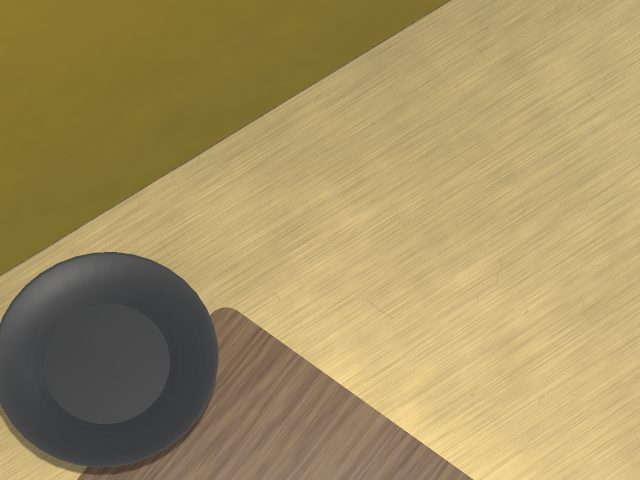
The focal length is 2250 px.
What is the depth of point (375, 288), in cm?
162.5
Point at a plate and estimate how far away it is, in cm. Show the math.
Location: (106, 359)
Endpoints: (109, 252), (109, 466)
Apparent span = 466 - 252 = 214 px
Physical span ≈ 15.8 cm
Distance = focal length * physical span / apparent span = 2250 * 15.8 / 214 = 166.1 cm
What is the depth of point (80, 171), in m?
2.10
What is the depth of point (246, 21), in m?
2.04
